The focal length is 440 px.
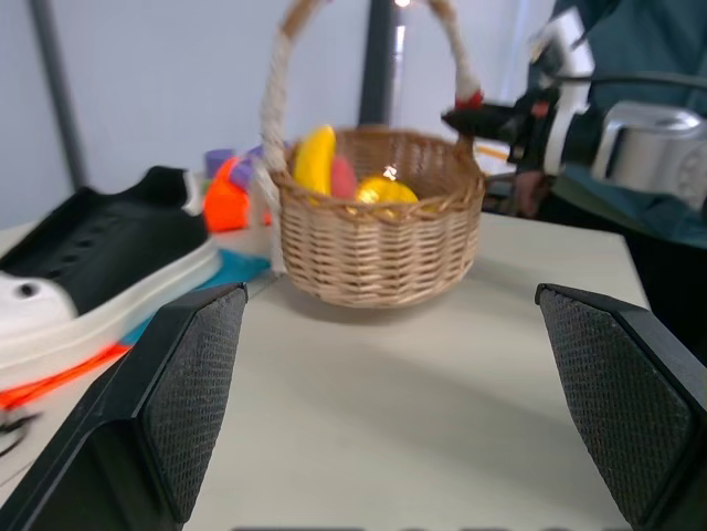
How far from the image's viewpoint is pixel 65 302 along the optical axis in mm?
325

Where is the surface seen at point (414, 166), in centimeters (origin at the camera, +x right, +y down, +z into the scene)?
(6.9, -11.0, 48.3)

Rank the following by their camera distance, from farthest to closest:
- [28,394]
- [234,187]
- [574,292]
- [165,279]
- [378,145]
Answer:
[234,187]
[378,145]
[165,279]
[28,394]
[574,292]

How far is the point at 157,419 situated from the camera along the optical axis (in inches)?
2.40

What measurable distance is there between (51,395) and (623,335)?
0.36m

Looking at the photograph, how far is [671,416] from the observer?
0.06 m

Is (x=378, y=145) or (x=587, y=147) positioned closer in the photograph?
(x=587, y=147)

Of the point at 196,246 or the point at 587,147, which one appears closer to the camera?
the point at 587,147

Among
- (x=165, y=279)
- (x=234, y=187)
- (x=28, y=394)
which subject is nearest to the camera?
(x=28, y=394)

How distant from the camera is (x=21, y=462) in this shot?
0.851 ft

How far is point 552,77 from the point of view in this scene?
35.4 centimetres

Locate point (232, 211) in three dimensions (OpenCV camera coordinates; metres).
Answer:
(-0.165, -0.075, 0.601)

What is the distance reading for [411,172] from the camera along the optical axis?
48.7 centimetres

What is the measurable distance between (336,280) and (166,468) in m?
0.30

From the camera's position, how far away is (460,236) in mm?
376

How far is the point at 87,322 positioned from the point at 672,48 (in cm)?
88.9

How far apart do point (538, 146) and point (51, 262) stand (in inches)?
15.69

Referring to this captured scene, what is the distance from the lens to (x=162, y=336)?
6.9 centimetres

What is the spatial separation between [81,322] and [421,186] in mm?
344

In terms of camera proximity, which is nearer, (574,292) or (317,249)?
(574,292)

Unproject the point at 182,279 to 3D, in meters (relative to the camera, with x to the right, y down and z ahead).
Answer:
(-0.163, 0.013, 0.418)

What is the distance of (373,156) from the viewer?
49.8cm

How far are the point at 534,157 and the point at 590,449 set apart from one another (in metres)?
0.33
